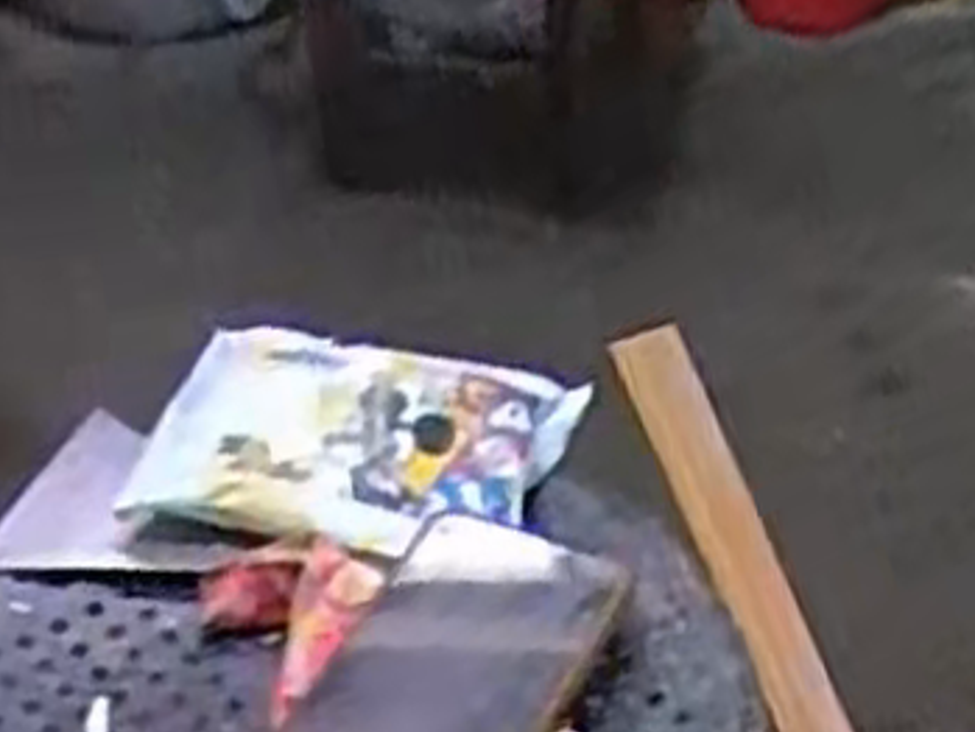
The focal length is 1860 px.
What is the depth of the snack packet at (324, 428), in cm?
67.9
